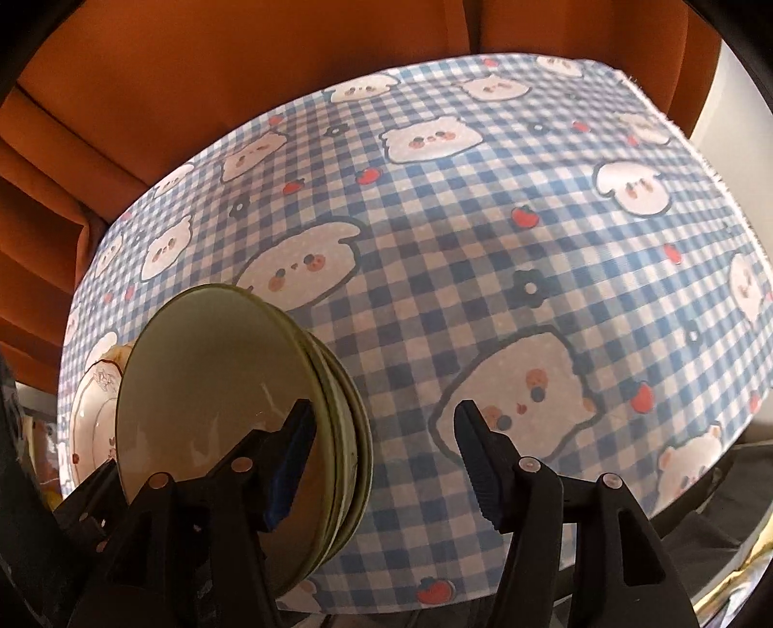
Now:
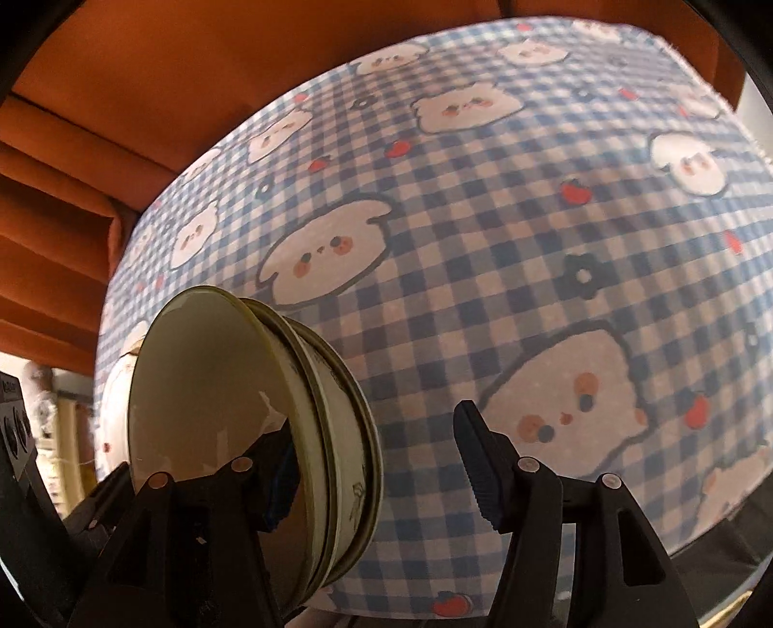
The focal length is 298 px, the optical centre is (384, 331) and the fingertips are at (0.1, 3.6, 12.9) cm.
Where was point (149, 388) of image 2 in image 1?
[141, 388]
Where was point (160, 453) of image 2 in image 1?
[148, 454]
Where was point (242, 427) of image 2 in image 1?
[236, 428]
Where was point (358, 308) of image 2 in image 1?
[331, 319]
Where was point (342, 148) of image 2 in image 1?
[315, 173]
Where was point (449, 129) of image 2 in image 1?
[414, 160]
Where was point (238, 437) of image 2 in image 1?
[230, 438]
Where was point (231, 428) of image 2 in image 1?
[224, 429]
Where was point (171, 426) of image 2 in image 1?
[160, 423]
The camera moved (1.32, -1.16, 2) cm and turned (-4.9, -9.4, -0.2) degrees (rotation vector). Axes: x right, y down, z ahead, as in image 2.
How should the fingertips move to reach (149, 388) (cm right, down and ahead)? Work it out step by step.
Match in image 1: (141, 388)
Lens distortion: noticeable, but triangulation still works here
With the camera's turn undone = (141, 388) rotated by (4.9, 9.4, 0.2) degrees = (215, 357)
Shift in x = 215 - 149 = 66 px
Pixels from centre = 215 - 384 = -169 px
Depth = (focal length · move right - pixels from centre · move ahead) / shift = (298 · 1.32 - (-169) · 2) / 66 = (393.36 - (-338)) / 66 = 731.36 / 66 = 11.1 cm
Right of the camera ≈ -11.6 cm
Down from the camera ≈ 2.8 cm
Offset = (right, down, depth) - fingertips = (-11.6, 2.8, 11.1) - (0.1, 3.6, 12.9) = (-11.7, -0.8, -1.8) cm
Between the fingers? no
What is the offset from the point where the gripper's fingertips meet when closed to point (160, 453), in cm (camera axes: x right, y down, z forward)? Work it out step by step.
Match in image 1: (148, 454)
Lens distortion: noticeable, but triangulation still works here
With the camera's turn undone = (148, 454) rotated by (4.9, 9.4, 0.2) degrees = (224, 414)
Shift in x = 224 - 160 = 64 px
Pixels from centre = 224 - 384 = -160 px
Depth = (focal length · move right - pixels from centre · move ahead) / shift = (298 · 1.32 - (-160) · 2) / 64 = (393.36 - (-320)) / 64 = 713.36 / 64 = 11.1 cm
Right of the camera ≈ -11.5 cm
Down from the camera ≈ 6.3 cm
Offset = (right, down, depth) - fingertips = (-11.5, 6.3, 11.1) - (0.1, 3.6, 12.9) = (-11.6, 2.7, -1.8) cm
Between the fingers? no
